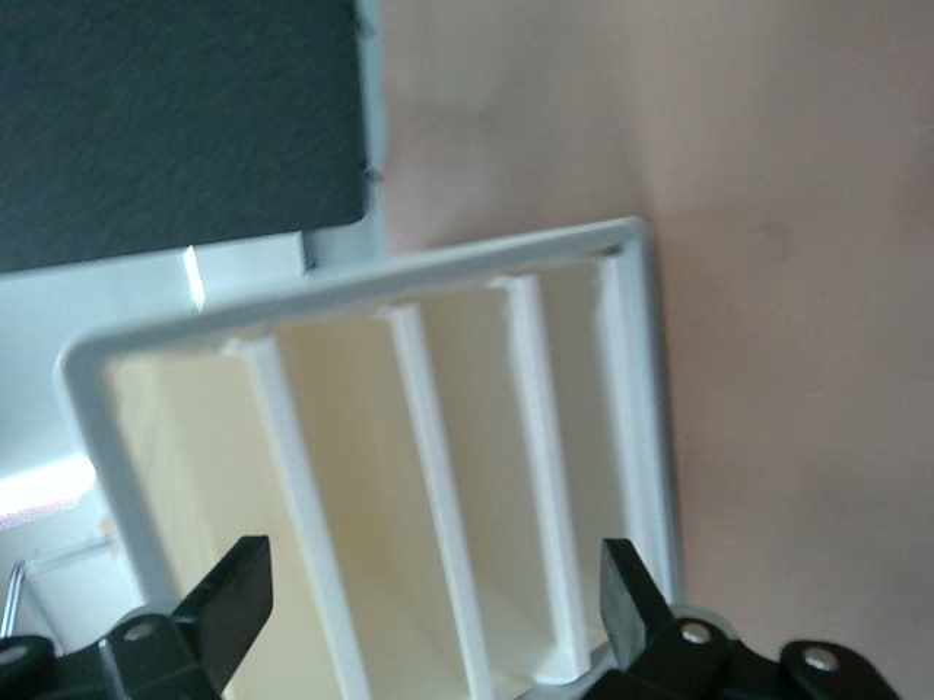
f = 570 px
Prompt: What is the projected distance from the fingertips to the drawer fronts at (438, 438) along the approach direction? Don't use digits.
Response: Twelve centimetres.

Prompt: Along the hand's up/down axis, how far is the drawer fronts at (438, 438) from the gripper's pointing line? Don't use digits.
Response: One centimetre up.

